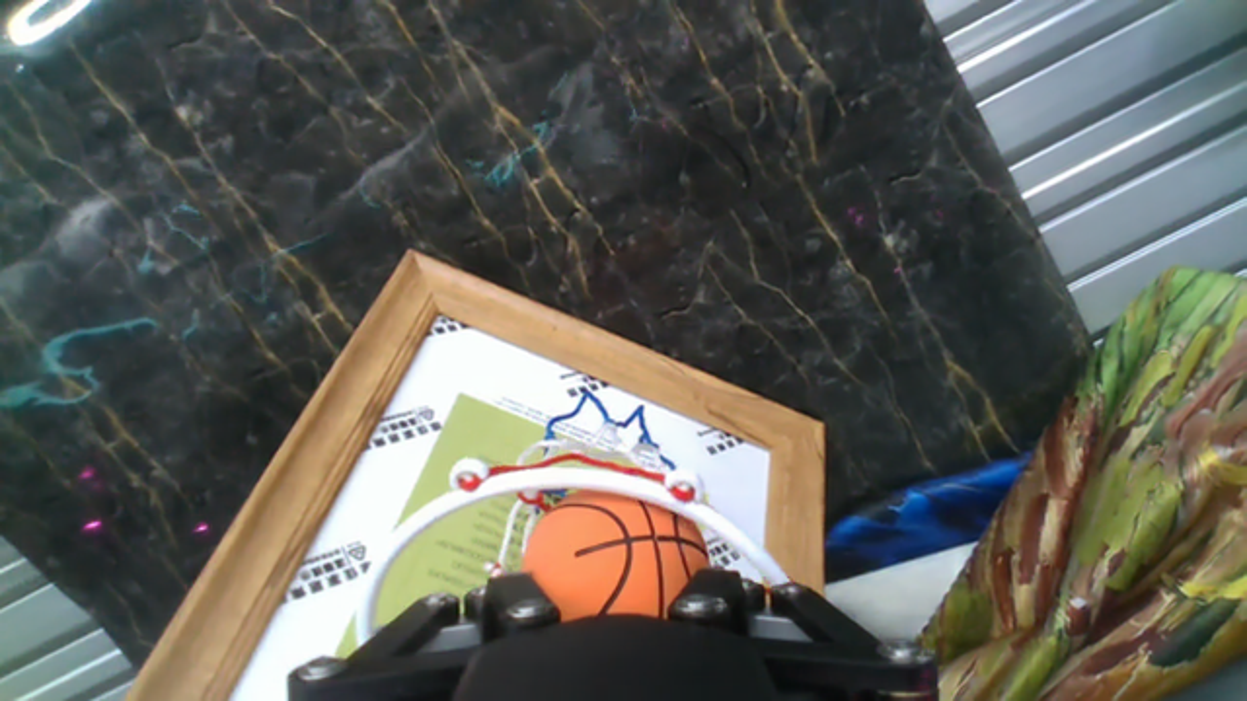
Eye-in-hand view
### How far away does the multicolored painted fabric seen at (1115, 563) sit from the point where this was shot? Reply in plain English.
Relative to the camera, the multicolored painted fabric seen at (1115, 563) sits at a depth of 17.6 inches.

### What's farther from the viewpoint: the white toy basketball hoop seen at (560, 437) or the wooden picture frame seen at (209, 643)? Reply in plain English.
Looking at the white toy basketball hoop seen at (560, 437) and the wooden picture frame seen at (209, 643), the one further back is the white toy basketball hoop.

